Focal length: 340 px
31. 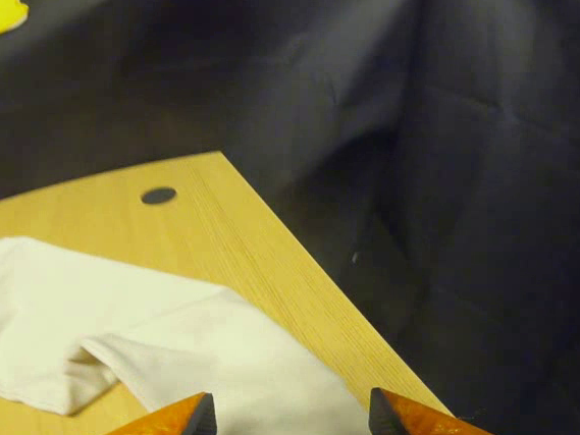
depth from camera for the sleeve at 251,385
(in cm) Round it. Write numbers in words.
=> eighteen centimetres
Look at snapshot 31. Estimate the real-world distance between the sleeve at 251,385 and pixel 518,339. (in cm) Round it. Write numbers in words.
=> forty-six centimetres
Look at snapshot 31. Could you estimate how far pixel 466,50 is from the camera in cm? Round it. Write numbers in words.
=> forty-one centimetres
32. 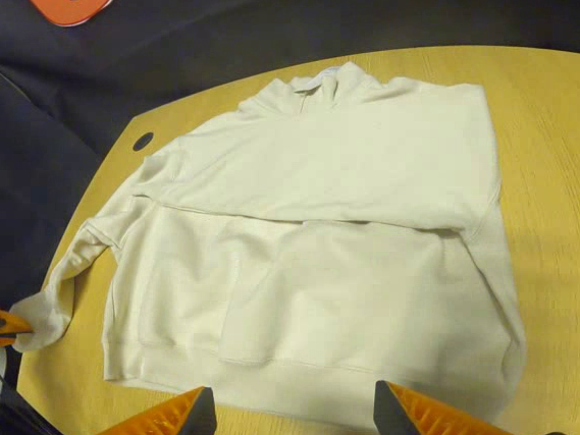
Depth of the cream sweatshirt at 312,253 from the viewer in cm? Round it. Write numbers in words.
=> twenty-nine centimetres
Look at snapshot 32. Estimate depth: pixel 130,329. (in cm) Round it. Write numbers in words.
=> thirty-four centimetres
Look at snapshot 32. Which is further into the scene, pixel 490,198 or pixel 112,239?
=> pixel 112,239
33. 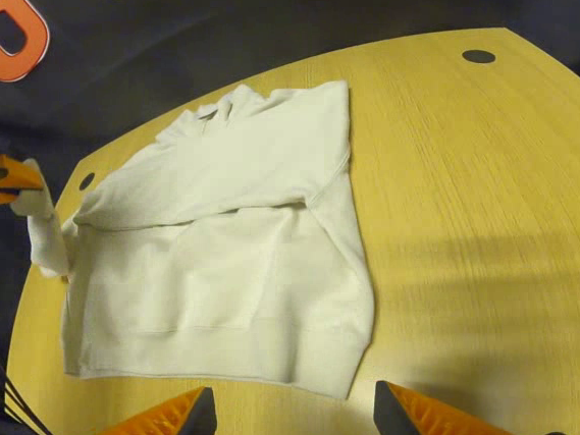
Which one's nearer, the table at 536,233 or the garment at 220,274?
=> the table
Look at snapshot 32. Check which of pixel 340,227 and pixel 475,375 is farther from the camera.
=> pixel 340,227
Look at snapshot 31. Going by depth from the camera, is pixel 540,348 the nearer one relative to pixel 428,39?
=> yes
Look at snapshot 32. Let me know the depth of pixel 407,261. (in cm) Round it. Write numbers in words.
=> twenty-six centimetres
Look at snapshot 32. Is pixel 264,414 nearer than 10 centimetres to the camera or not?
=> no
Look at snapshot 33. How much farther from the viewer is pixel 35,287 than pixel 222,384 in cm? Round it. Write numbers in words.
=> twenty-eight centimetres
